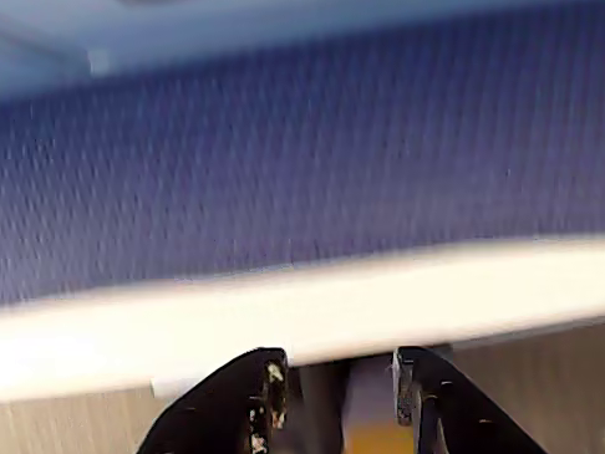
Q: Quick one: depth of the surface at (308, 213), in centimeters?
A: 35.2 centimeters.
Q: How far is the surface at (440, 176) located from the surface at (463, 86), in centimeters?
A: 3.9 centimeters.
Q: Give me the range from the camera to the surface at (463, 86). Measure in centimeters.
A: 33.4 centimeters.
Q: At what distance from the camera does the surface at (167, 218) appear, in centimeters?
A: 36.1 centimeters.
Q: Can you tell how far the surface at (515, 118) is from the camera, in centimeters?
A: 33.4 centimeters.
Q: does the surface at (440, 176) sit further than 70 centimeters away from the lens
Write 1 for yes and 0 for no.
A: 0
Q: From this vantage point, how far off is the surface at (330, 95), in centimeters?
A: 34.1 centimeters.
